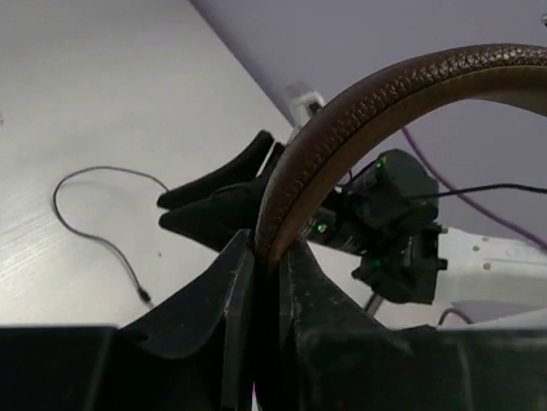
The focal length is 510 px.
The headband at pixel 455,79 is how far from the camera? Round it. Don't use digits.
Twelve centimetres.
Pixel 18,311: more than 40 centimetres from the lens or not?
Yes.
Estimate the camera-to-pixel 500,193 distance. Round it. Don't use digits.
Eighty-three centimetres.
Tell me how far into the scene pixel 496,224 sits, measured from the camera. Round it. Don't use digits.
Eighty-five centimetres.
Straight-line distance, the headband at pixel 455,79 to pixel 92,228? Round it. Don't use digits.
Fifty-six centimetres.
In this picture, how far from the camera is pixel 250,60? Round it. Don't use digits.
Ninety-five centimetres.
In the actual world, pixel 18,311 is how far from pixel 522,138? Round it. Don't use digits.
Seventy-one centimetres.
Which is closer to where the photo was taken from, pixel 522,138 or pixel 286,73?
Pixel 522,138.
